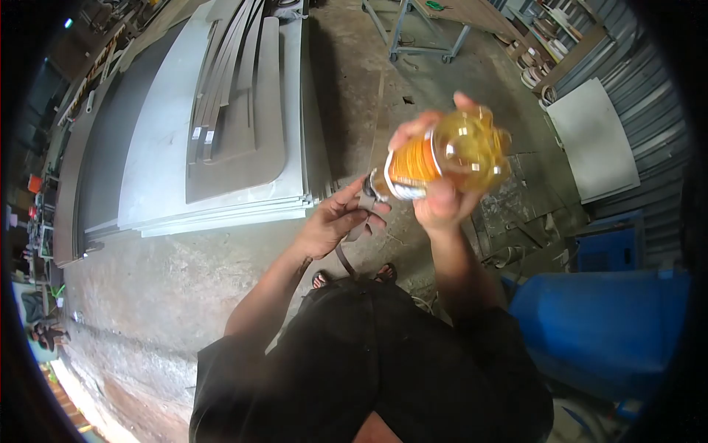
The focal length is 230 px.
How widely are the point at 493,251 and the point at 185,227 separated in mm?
1955

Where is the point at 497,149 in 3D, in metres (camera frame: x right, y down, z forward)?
(0.090, -0.042, 0.116)

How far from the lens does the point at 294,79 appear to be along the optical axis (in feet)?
3.092

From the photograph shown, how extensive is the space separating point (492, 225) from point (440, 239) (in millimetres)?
1585

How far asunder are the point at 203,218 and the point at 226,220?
119 millimetres

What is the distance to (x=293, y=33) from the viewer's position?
1.036m

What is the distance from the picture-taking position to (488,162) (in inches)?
4.60

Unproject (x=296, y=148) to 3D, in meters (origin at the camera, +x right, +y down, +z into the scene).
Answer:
(-0.235, -0.283, 0.885)

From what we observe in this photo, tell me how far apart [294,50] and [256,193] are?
2.783 feet

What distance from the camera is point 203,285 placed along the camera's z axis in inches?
53.57

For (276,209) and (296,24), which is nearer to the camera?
(276,209)

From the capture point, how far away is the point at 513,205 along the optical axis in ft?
5.053

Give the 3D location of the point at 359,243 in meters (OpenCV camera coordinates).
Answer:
(0.037, 0.175, 1.463)

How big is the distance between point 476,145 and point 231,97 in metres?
1.099

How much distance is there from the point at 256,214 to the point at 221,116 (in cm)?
49.3

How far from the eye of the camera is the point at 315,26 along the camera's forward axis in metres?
1.717

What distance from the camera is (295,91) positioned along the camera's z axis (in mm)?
932

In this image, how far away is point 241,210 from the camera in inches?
33.55

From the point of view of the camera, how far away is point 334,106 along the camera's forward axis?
5.241ft

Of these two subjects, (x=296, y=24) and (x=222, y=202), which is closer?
(x=222, y=202)
